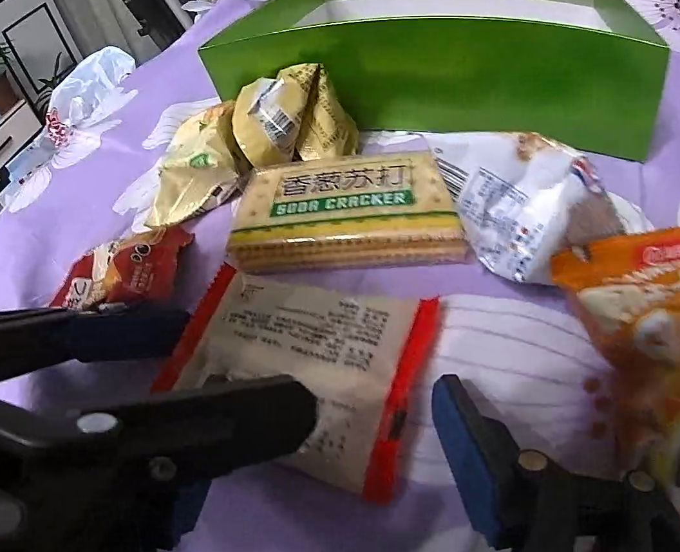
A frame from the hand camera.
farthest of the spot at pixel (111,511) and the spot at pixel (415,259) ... The spot at pixel (415,259)
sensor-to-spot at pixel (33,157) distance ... 72.8 centimeters
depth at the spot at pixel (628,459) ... 7.9 centimeters
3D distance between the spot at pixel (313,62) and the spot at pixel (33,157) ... 93.0 centimeters
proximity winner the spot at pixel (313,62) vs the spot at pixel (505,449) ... The spot at pixel (505,449)
